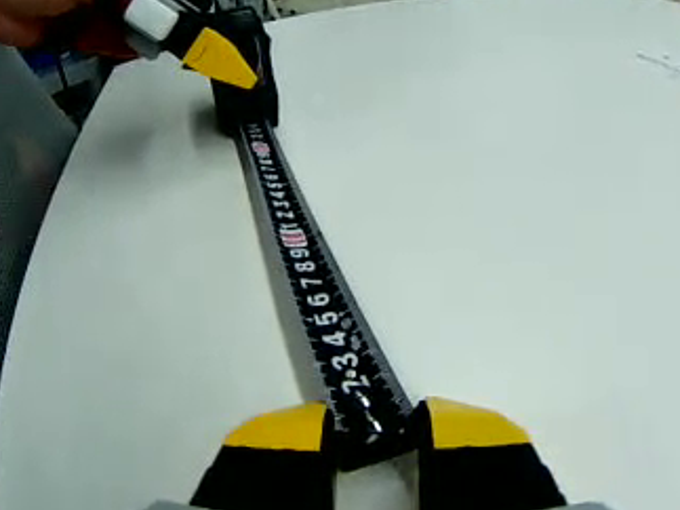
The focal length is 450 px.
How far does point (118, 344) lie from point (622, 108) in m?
0.36

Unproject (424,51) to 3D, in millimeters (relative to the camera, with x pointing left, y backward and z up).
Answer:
(-86, -421, 210)

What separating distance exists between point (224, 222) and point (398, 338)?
0.383ft

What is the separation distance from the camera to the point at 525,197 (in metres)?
0.21

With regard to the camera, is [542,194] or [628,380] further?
[542,194]

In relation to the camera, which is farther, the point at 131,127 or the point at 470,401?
the point at 131,127

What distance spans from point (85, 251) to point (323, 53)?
1.122ft

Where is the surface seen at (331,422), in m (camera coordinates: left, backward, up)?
(0.003, -0.104, -0.041)

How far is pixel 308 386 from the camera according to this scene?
0.15 m

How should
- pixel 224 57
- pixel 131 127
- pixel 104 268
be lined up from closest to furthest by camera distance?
pixel 104 268, pixel 224 57, pixel 131 127

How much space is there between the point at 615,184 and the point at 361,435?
0.635 ft

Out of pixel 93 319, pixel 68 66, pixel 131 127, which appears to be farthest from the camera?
pixel 68 66

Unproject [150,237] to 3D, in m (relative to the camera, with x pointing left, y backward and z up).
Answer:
(0.103, -0.227, 0.007)

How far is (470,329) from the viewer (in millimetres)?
158

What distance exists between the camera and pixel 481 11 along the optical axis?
56.9cm

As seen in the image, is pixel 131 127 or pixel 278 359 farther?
pixel 131 127

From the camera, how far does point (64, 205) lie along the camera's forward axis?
26.6cm

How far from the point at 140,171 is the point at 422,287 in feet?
0.71

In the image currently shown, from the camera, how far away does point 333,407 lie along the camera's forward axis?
0.13 m

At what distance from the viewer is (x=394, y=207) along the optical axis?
0.22m

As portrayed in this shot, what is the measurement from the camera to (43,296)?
19.8 centimetres

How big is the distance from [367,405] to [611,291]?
0.361 ft

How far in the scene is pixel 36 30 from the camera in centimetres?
23.9
